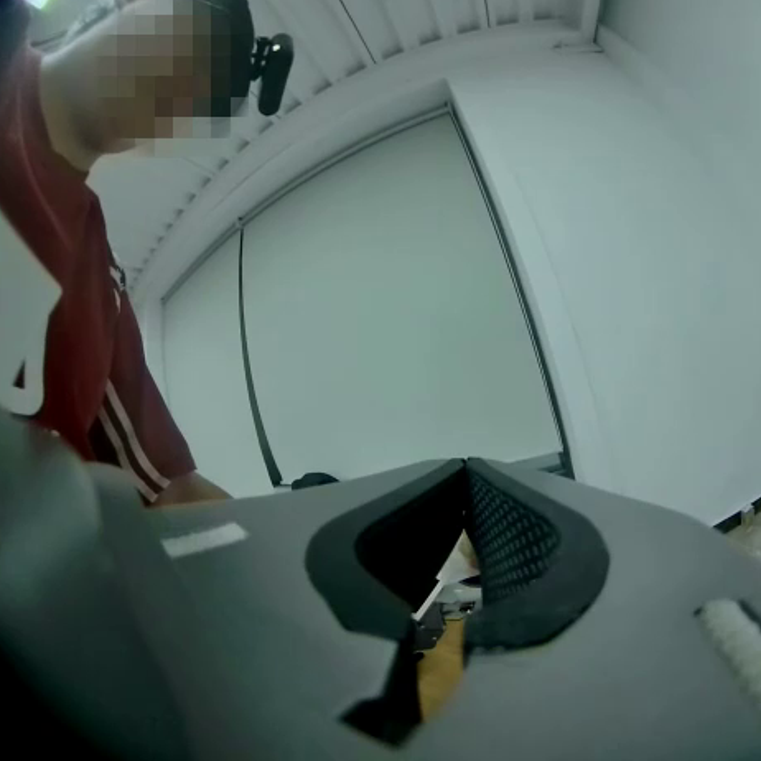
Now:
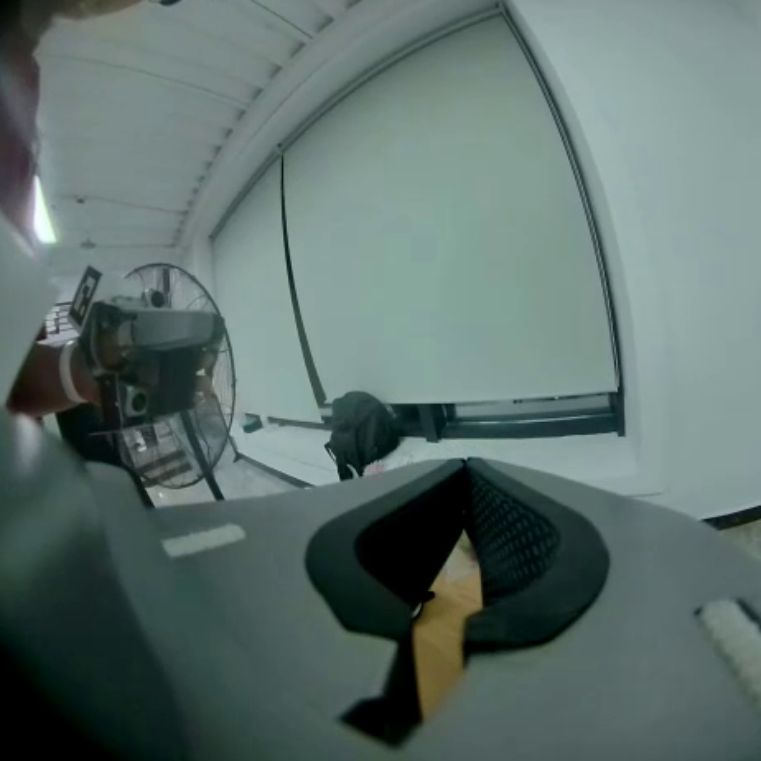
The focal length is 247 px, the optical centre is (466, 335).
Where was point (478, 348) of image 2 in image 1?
[432, 418]
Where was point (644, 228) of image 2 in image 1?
[565, 309]
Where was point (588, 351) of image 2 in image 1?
[530, 413]
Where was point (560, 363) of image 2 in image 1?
[507, 425]
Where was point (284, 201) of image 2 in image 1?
[241, 271]
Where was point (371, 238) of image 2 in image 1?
[327, 316]
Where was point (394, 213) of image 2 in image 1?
[349, 294]
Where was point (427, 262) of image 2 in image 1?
[381, 341]
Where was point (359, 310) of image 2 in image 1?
[316, 385]
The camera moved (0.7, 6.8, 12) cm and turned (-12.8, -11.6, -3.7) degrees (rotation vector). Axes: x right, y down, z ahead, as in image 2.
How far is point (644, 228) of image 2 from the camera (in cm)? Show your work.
Match in image 1: (565, 309)
Lens distortion: too large to triangulate
Depth ≈ 57.3 cm
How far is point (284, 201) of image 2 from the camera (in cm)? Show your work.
Match in image 1: (241, 271)
Lens distortion: too large to triangulate
Depth ≈ 137.3 cm
